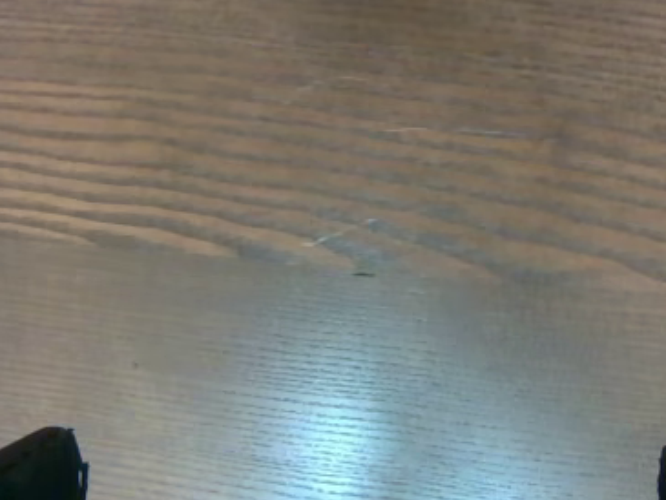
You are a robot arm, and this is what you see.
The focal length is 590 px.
If I'm looking through this camera, how far away is pixel [356, 73]? Use centimeters. Just the number.
Answer:
28.9
is pixel [103, 389] further away than 80 cm from cam
Answer:
no
What distance is there between pixel [655, 429] and pixel [601, 469]? Use centimeters. Just the number.
Answer:
3.4
what's the real distance pixel [356, 73] to pixel [22, 218]
Use centimeters. Just the number.
Answer:
18.8
Estimate the camera's range to pixel [252, 415]. Use centimeters. Just the number.
Answer:
31.3
Has pixel [451, 431] got more than 63 cm of space between it and the camera?
Answer:
no
Depth to pixel [601, 469], please. Use centimeters. Just the number.
Answer:
29.2
Looking at this photo, what's the depth of pixel [655, 429]? Use centimeters. Just the number.
Answer:
28.6
